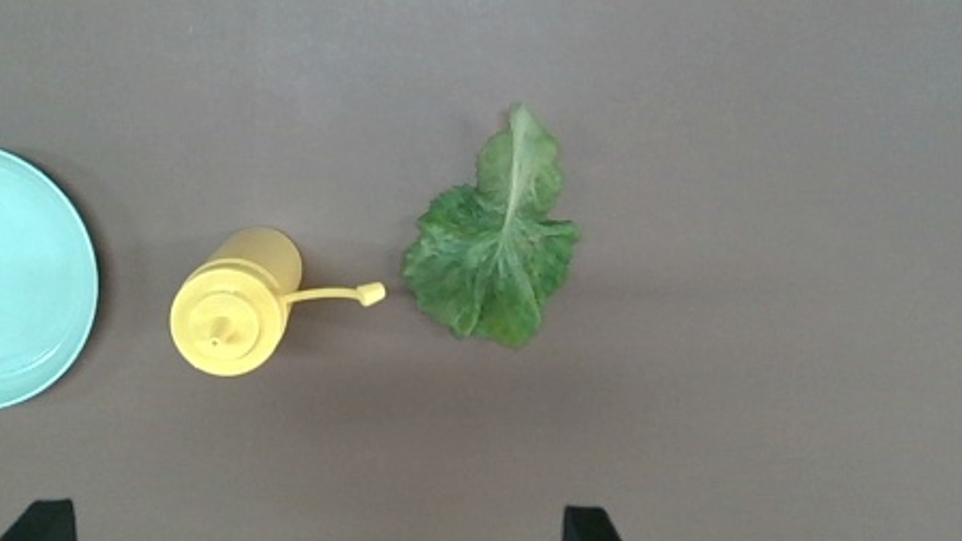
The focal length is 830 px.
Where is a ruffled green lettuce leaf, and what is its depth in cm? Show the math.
Pixel: (494, 244)
Edges: (437, 322), (562, 177)
Apparent size = √((562 − 437)² + (322 − 177)²) = 191 px
Real size ≈ 13.8 cm
Depth = focal length × real size ÷ apparent size = 830 × 13.8 ÷ 191 = 60.0 cm
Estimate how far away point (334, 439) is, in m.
0.633
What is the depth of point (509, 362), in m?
0.623
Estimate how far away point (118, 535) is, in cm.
64.7
